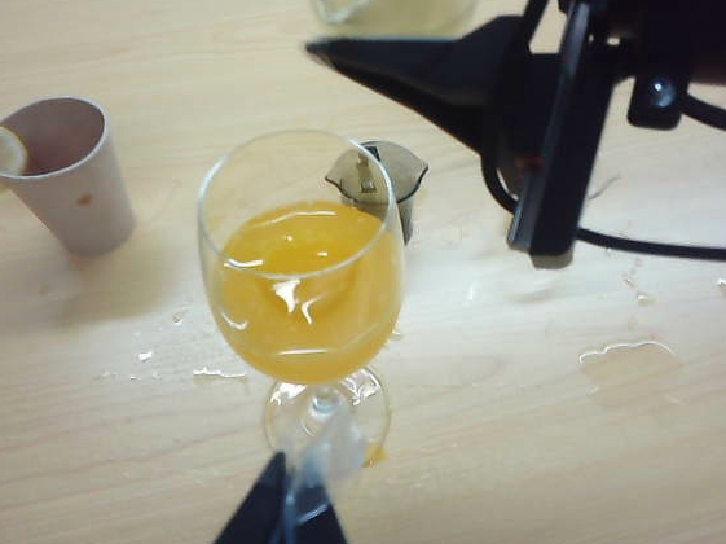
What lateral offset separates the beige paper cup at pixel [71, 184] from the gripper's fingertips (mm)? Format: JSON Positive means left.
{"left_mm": 162}
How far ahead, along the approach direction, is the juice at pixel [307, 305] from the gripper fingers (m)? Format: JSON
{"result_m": 0.103}
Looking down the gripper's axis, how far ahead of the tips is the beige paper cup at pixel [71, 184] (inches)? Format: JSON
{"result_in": 10.4}
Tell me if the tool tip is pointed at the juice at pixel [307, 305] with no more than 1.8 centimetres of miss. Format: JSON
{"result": false}
